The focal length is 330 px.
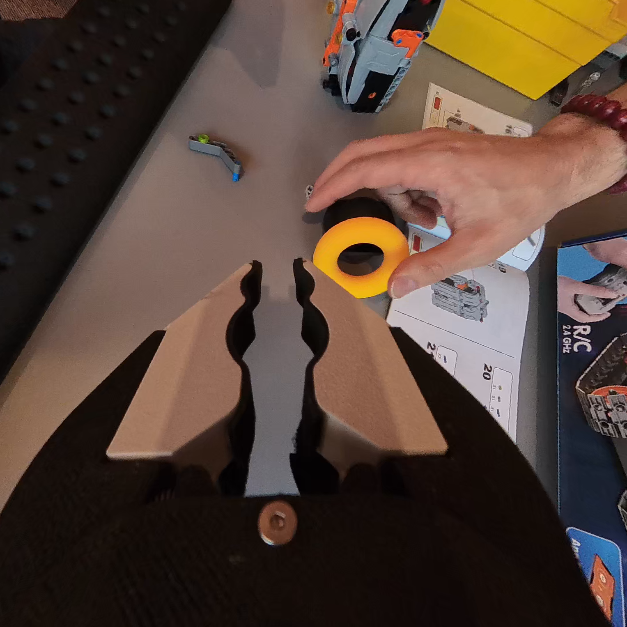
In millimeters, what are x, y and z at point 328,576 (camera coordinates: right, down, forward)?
(1, 35, 48)

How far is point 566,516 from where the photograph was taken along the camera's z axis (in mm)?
253

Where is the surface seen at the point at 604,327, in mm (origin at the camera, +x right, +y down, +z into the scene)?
(216, 8, 274)

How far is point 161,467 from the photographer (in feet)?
0.202

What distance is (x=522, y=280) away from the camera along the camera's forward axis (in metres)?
0.319

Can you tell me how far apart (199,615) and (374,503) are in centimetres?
2.8

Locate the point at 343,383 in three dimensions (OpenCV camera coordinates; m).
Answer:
(0.006, 0.016, 0.080)

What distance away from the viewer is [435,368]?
8.7 centimetres

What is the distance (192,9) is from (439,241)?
29.9 centimetres

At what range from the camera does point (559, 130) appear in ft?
0.694

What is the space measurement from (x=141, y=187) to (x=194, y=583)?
0.264 meters

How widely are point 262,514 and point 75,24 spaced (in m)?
0.360

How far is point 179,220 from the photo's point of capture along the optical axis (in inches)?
9.57

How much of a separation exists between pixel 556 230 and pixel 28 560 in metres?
0.440

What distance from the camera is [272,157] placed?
0.915 ft

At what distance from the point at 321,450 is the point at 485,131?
0.402 meters

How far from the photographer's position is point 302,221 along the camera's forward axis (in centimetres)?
27.4

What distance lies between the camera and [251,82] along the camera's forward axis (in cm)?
28.9
